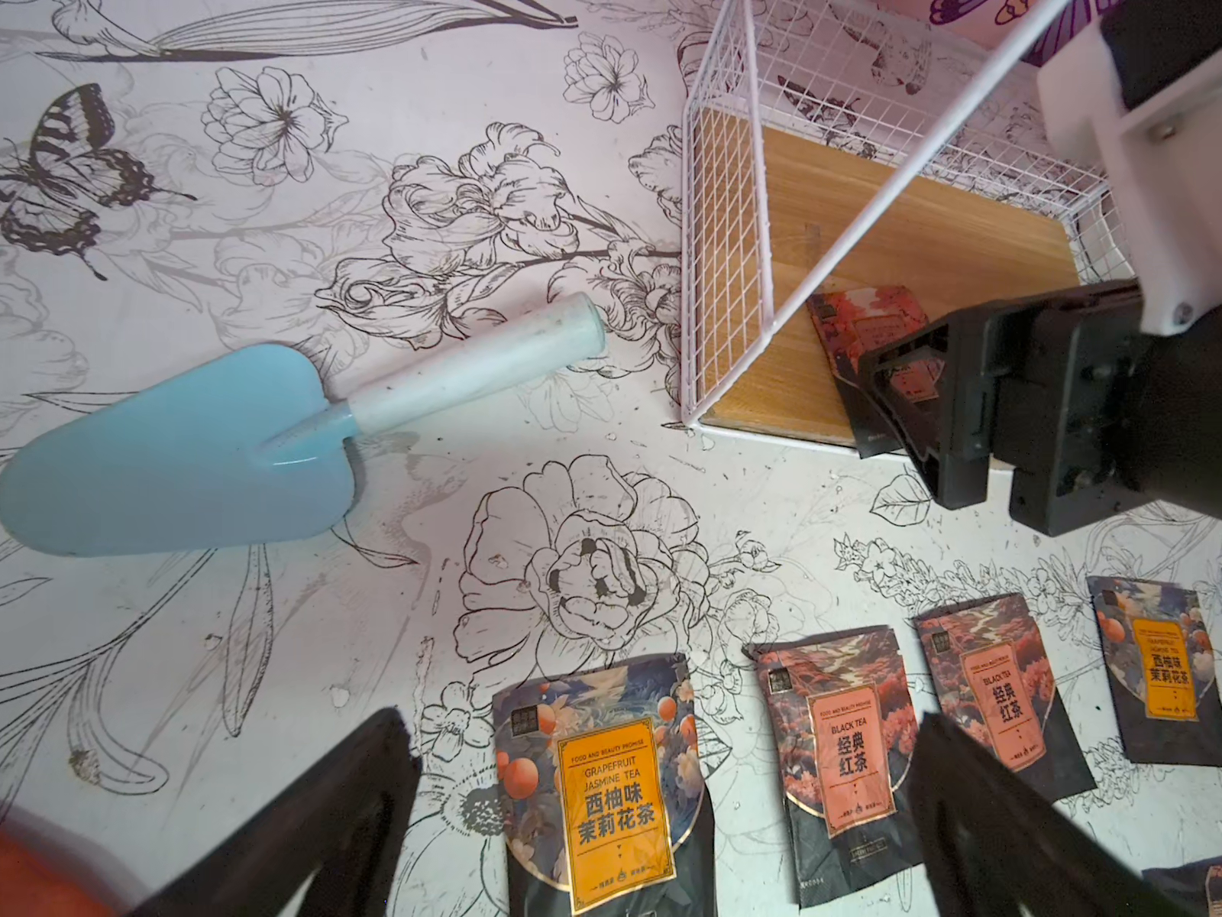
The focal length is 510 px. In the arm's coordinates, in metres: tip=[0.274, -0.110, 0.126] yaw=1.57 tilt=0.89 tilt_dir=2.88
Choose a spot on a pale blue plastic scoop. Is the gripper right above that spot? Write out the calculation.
Pale blue plastic scoop: at (211, 463)
Where the gripper would land: (571, 704)
Offset right in the image ≈ -0.132 m
Offset up in the image ≈ 0.074 m
Image right, in the arm's axes = (cos(yaw), sin(yaw)) = (cos(1.57), sin(1.57)) = (0.001, 1.000)
Image up, in the arm's axes = (-sin(yaw), cos(yaw)) = (-1.000, 0.001)
Move = offset right × image right + offset up × image up = -0.132 × (0.001, 1.000) + 0.074 × (-1.000, 0.001) = (-0.074, -0.132) m
Target = tip + move = (0.274, -0.110) + (-0.074, -0.132) = (0.200, -0.242) m
Length of the move = √((-0.074)² + (-0.132)²) = 0.151 m
Lined up (within 0.02 m)? 0.151 ≥ 0.02, so no
